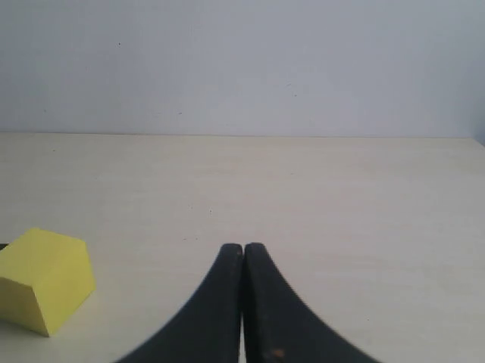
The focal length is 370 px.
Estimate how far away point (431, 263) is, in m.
0.381
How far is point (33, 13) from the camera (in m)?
0.616
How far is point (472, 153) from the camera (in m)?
0.605
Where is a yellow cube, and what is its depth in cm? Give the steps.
Position in the image: (46, 272)
Edges: (47, 231), (47, 336)
Size in the image = 336 − 231 = 105 px
Physical size ≈ 8.6 cm
Depth = focal length × physical size ÷ size in the image = 370 × 8.6 ÷ 105 = 30.3 cm
